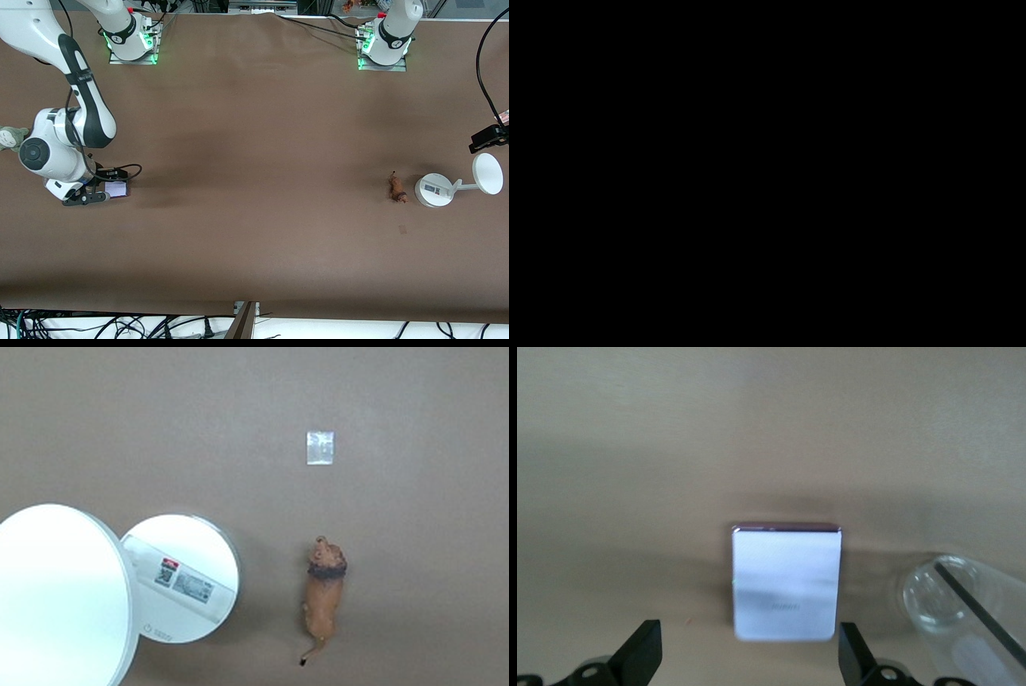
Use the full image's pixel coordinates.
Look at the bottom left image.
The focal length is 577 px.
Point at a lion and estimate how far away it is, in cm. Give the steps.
Position in the image: (322, 600)
Endpoints: (303, 599), (339, 604)
Size in the image = √((339 − 303)² + (604 − 599)²) = 36 px
True size ≈ 3.3 cm
Depth = focal length × true size / size in the image = 577 × 3.3 / 36 = 52.9 cm
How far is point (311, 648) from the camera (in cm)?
55.9
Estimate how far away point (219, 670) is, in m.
0.56
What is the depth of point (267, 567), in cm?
55.0
